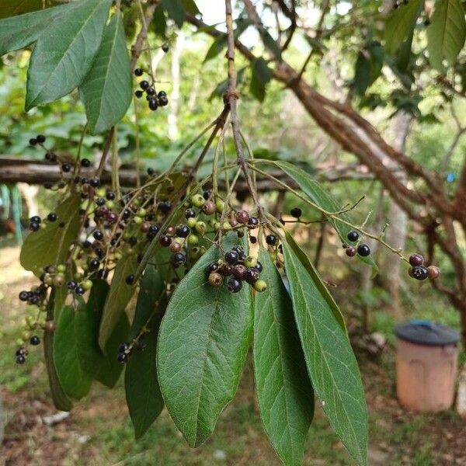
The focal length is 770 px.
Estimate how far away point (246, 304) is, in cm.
42.5
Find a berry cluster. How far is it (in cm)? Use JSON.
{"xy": [236, 271], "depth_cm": 40.6}
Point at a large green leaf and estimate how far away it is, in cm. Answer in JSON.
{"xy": [328, 358], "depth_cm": 42.8}
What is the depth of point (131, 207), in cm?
55.3
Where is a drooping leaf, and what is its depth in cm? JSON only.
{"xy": [280, 368], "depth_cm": 42.4}
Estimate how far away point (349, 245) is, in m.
0.496
